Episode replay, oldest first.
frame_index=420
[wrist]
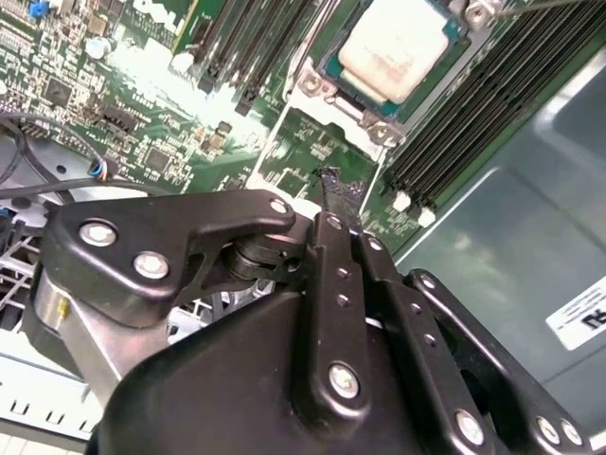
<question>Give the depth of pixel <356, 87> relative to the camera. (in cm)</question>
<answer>19.2 centimeters</answer>
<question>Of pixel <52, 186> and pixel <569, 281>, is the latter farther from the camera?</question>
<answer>no</answer>
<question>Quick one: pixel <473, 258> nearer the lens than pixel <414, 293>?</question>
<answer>no</answer>
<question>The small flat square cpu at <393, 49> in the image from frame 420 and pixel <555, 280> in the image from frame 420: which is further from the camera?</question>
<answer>the small flat square cpu at <393, 49> in the image from frame 420</answer>
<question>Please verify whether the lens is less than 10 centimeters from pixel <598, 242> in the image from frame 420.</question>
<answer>no</answer>
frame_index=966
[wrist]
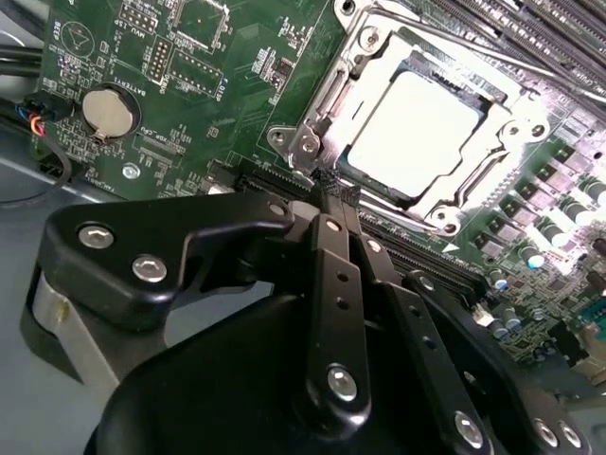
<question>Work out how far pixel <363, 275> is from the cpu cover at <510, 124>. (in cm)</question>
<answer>9.4 centimeters</answer>
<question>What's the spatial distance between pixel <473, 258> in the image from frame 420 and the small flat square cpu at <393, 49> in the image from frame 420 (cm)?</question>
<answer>11.6 centimeters</answer>
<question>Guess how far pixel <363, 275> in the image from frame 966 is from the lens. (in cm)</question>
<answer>10.9 centimeters</answer>
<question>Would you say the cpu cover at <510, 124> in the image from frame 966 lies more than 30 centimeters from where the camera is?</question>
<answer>no</answer>
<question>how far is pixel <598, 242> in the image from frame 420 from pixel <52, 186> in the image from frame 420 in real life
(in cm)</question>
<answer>26.4 centimeters</answer>
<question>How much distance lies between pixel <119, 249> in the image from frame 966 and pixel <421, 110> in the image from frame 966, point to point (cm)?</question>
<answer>11.9 centimeters</answer>
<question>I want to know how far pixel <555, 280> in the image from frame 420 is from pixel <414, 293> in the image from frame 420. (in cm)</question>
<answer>9.4 centimeters</answer>
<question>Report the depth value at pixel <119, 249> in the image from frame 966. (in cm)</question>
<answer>7.2 centimeters</answer>
